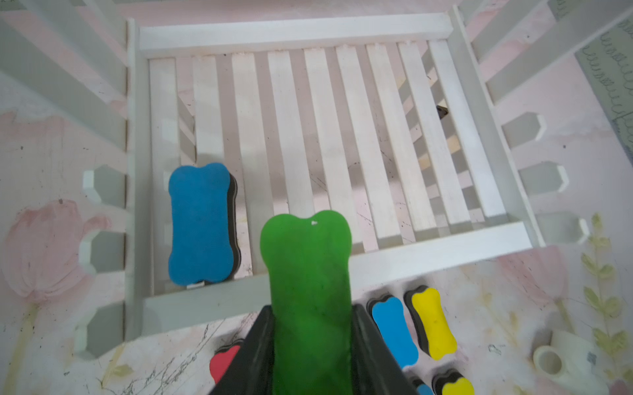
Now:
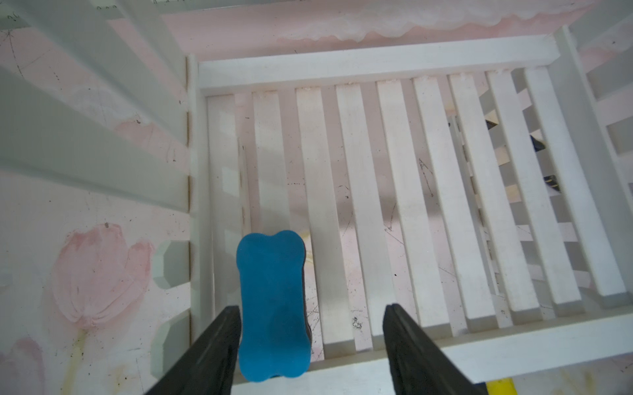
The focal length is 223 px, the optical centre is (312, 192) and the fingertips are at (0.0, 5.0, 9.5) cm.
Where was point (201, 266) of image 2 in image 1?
[136, 196]
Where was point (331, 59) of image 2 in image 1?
[261, 28]
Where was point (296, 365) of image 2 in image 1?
[219, 270]
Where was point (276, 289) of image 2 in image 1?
[204, 210]
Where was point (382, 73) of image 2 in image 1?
[306, 40]
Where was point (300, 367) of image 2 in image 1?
[223, 272]
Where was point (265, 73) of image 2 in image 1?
[201, 38]
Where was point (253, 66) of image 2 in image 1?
[190, 32]
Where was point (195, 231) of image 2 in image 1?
[131, 165]
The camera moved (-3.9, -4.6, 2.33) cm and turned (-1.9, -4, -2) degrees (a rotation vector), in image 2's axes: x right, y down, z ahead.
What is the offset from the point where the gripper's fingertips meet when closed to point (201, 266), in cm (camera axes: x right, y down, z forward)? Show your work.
Match in image 1: (136, 196)
Lens distortion: small
With the camera's turn undone = (136, 196) rotated by (1.9, 4, 2) degrees = (160, 183)
Parallax in y = 183 − 266 = -83 px
Pixels from centre = 183 − 192 = -9 px
Depth = (focal length × move down − pixels from centre × move ahead) ÷ parallax = (223 × (-4.6) − (-9) × 2.33) ÷ (-83) = (-1025.8 − (-20.97)) ÷ (-83) = -1004.83 ÷ (-83) = 12.1 cm
Right of the camera ≈ -6.0 cm
Down from the camera ≈ 3.8 cm
Offset = (right, down, depth) − fingertips = (-6.0, 3.8, 12.1) − (0.0, 5.0, 9.5) = (-6.0, -1.2, 2.6) cm
Between the fingers? no
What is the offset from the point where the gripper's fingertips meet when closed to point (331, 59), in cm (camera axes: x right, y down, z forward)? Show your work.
Match in image 1: (261, 28)
Lens distortion: small
With the camera's turn undone = (261, 28) rotated by (1.9, 4, 2) degrees = (282, 17)
Parallax in x = 282 − 331 = -49 px
Pixels from centre = 282 − 312 = -30 px
Depth = (focal length × move right − pixels from centre × move ahead) ÷ parallax = (223 × (-3.9) − (-30) × 2.33) ÷ (-49) = (-869.7 − (-69.9)) ÷ (-49) = -799.8 ÷ (-49) = 16.3 cm
Right of the camera ≈ 1.4 cm
Down from the camera ≈ -9.1 cm
Offset = (right, down, depth) − fingertips = (1.4, -9.1, 16.3) − (0.0, 5.0, 9.5) = (1.4, -14.1, 6.8) cm
Between the fingers? no
